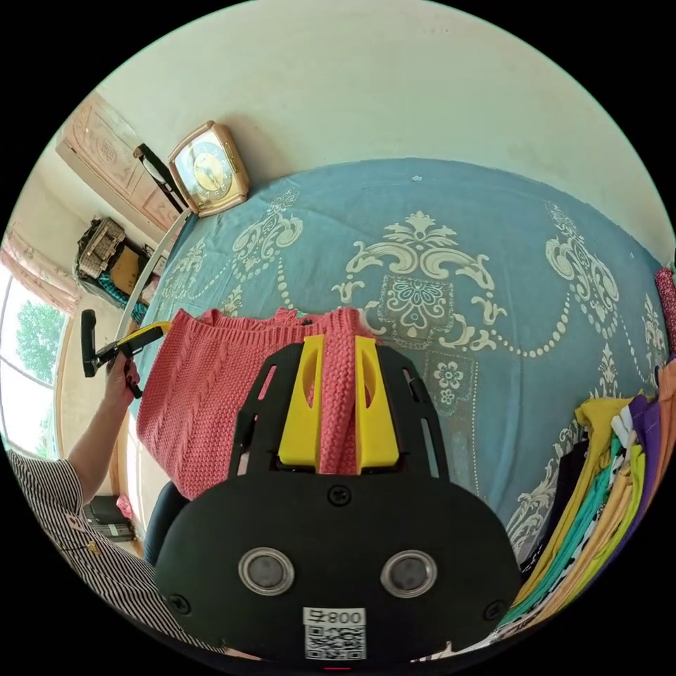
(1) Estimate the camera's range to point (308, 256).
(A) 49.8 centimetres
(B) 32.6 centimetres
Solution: B
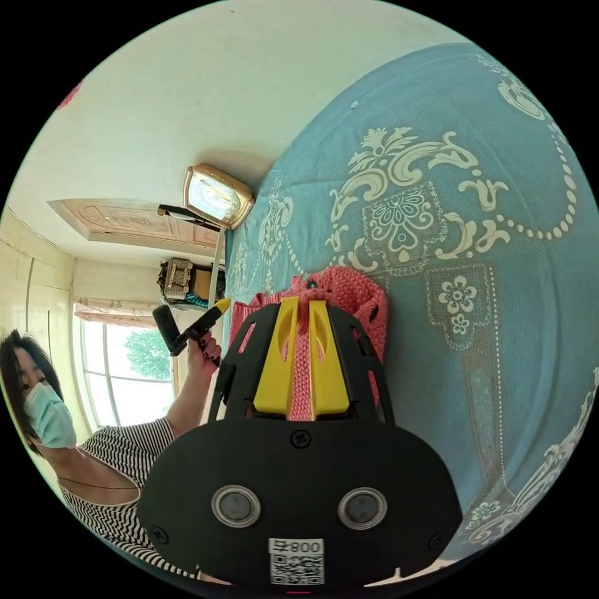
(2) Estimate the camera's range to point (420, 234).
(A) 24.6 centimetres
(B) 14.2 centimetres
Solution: B
